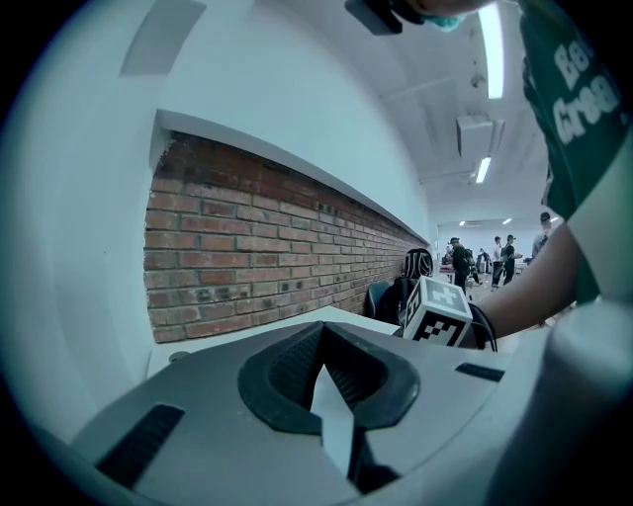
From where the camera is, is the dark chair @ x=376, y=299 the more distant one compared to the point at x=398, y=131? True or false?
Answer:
False
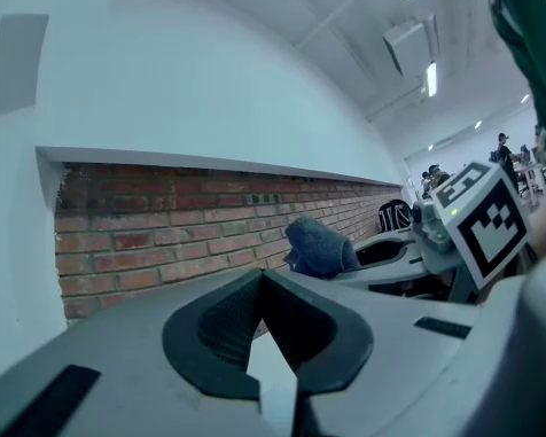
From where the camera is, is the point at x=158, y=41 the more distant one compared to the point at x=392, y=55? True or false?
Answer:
False
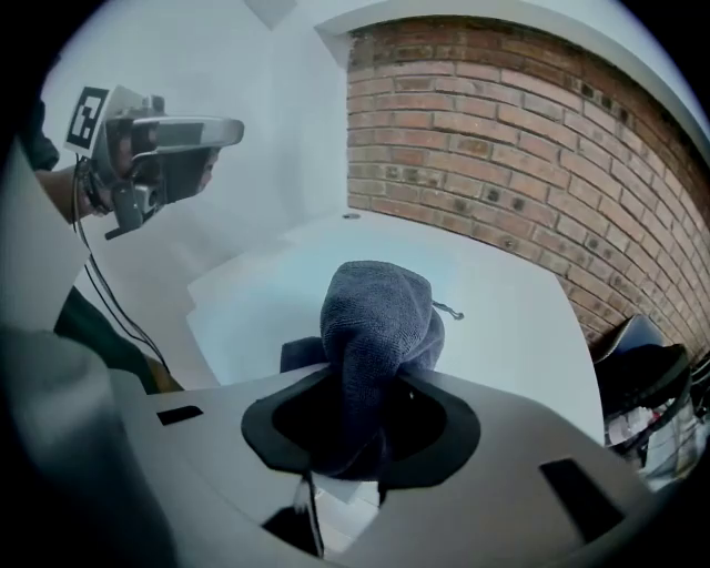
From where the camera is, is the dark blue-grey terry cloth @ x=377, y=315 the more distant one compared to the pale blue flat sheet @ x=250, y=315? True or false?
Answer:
False
